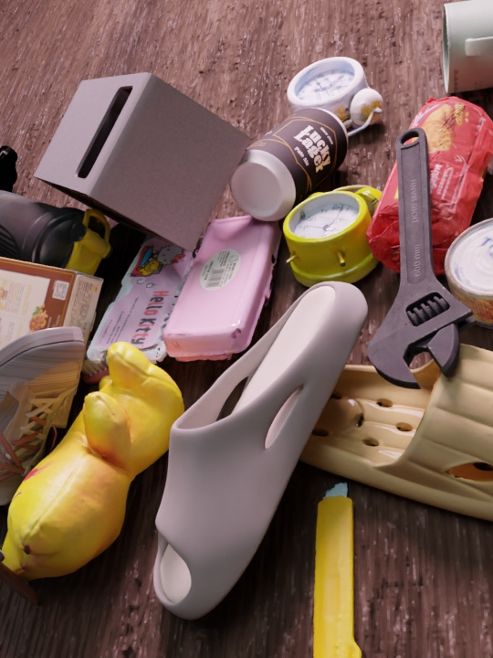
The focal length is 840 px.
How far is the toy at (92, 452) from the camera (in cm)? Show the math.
Edge pixels: (161, 369), (24, 578)
Real size across the view ≈ 19.8 cm
Apparent size = √((161 - 24)² + (578 - 369)²) = 250 px
Depth = focal length · real size / apparent size = 840 · 19.8 / 250 = 66.5 cm
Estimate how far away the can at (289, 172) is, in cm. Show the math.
Edge pixels: (238, 205), (340, 120)
Real size across the view ≈ 12.8 cm
Apparent size = √((340 - 238)² + (205 - 120)²) = 133 px
Depth = focal length · real size / apparent size = 840 · 12.8 / 133 = 80.8 cm
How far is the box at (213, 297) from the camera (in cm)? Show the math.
Edge pixels: (246, 215), (198, 360)
Real size across the view ≈ 14.1 cm
Apparent size = √((246 - 198)² + (360 - 215)²) = 153 px
Depth = focal length · real size / apparent size = 840 · 14.1 / 153 = 77.4 cm
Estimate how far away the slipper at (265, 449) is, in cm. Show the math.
Edge pixels: (331, 281), (174, 614)
Real size across the view ≈ 26.1 cm
Apparent size = √((331 - 174)² + (614 - 281)²) = 368 px
Depth = focal length · real size / apparent size = 840 · 26.1 / 368 = 59.6 cm
